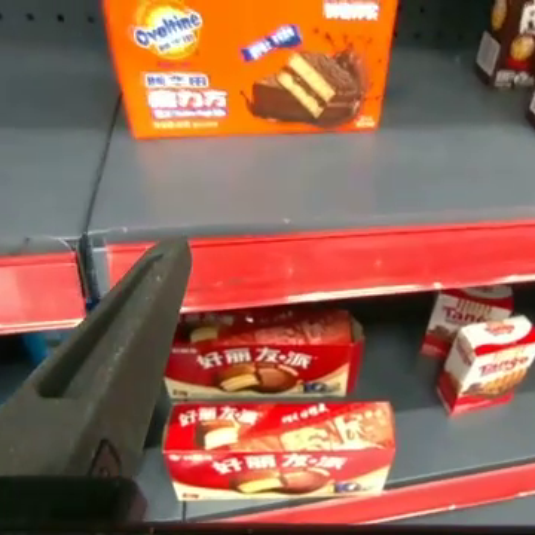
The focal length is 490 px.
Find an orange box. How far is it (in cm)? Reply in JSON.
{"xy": [244, 66], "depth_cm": 28.9}
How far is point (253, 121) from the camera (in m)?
0.31
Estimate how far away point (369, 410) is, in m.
0.48
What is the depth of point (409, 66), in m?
0.43
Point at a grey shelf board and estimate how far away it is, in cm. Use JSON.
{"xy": [455, 164], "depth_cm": 32.1}
